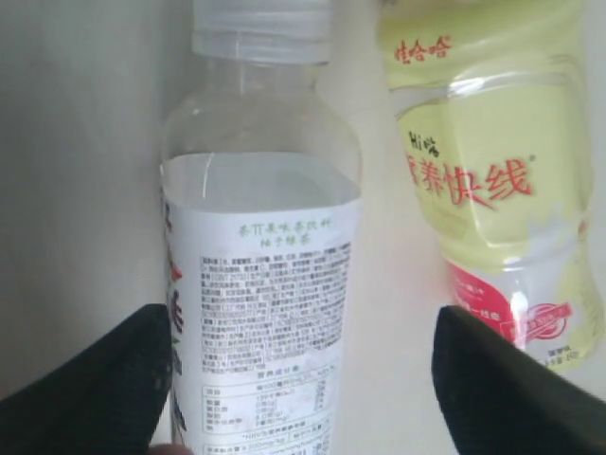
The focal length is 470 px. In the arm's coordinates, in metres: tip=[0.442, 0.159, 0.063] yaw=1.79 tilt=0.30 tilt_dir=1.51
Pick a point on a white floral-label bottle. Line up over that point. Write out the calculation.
White floral-label bottle: pixel (260, 285)
Where the gripper would land: (279, 290)
Gap right in the picture ≈ -0.006 m
Gap up in the picture ≈ 0.002 m
Picture right, in the arm's axes = (cos(yaw), sin(yaw)) = (cos(1.79), sin(1.79)) = (-0.217, 0.976)
Picture up, in the arm's axes = (-sin(yaw), cos(yaw)) = (-0.976, -0.217)
Move = gap right * picture right + gap up * picture up = -0.006 * (-0.217, 0.976) + 0.002 * (-0.976, -0.217) = (-0.001, -0.006) m
New position = tip + move = (0.442, 0.159) + (-0.001, -0.006) = (0.441, 0.153) m
Length of the move = sqrt((-0.001)^2 + (-0.006)^2) = 0.006 m
Lined up before the move (within 0.02 m)? 0.006 < 0.02, so yes
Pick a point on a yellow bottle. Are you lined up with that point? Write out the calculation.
Yellow bottle: pixel (492, 190)
Where the gripper would land: (279, 290)
Gap right in the picture ≈ 0.076 m
Gap up in the picture ≈ 0.021 m
Picture right, in the arm's axes = (cos(yaw), sin(yaw)) = (cos(1.79), sin(1.79)) = (-0.217, 0.976)
Picture up, in the arm's axes = (-sin(yaw), cos(yaw)) = (-0.976, -0.217)
Move = gap right * picture right + gap up * picture up = 0.076 * (-0.217, 0.976) + 0.021 * (-0.976, -0.217) = (-0.037, 0.070) m
New position = tip + move = (0.442, 0.159) + (-0.037, 0.070) = (0.405, 0.229) m
Length of the move = sqrt((-0.037)^2 + 0.070^2) = 0.079 m
Lined up (within 0.02 m)? 0.079 >= 0.02, so no
